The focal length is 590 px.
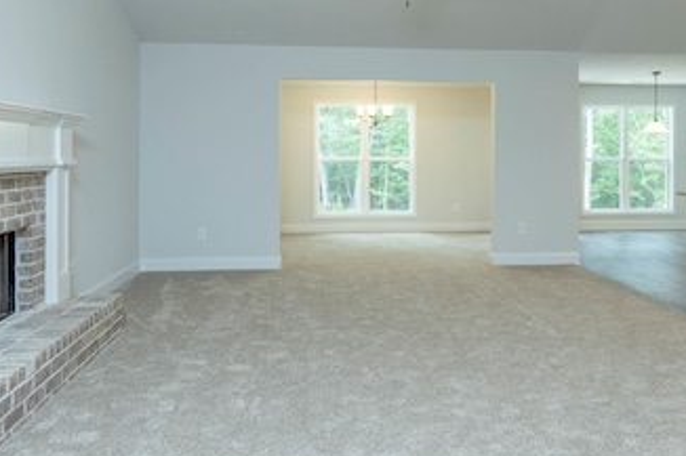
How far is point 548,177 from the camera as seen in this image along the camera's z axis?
248 inches

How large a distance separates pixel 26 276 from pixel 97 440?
1.62 m

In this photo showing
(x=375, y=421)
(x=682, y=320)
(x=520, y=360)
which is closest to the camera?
(x=375, y=421)

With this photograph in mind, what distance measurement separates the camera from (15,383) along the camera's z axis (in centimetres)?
278

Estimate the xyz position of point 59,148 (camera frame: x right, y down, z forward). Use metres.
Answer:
(-1.83, -0.54, 3.96)

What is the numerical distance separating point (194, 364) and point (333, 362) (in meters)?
0.79

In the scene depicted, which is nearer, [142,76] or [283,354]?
[283,354]

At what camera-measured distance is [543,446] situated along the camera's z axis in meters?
2.48

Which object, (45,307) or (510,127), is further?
(510,127)

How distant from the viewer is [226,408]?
2943 mm

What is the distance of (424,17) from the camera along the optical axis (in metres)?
5.47

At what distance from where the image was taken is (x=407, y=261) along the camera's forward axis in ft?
22.1

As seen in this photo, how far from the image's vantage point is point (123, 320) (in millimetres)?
4315

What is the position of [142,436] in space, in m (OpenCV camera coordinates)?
(-0.83, 0.86, 2.68)

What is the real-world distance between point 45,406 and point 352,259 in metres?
4.24

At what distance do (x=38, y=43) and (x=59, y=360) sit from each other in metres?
2.00

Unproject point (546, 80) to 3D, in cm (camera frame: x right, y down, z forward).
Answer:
(222, -161, 616)

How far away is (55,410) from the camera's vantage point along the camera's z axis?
2.94 m

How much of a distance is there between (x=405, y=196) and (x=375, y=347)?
5792mm

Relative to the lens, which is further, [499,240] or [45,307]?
[499,240]

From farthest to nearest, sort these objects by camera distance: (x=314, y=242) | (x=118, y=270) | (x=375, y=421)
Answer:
(x=314, y=242) > (x=118, y=270) > (x=375, y=421)

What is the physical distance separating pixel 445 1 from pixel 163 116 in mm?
3043

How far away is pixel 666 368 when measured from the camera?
10.8 feet
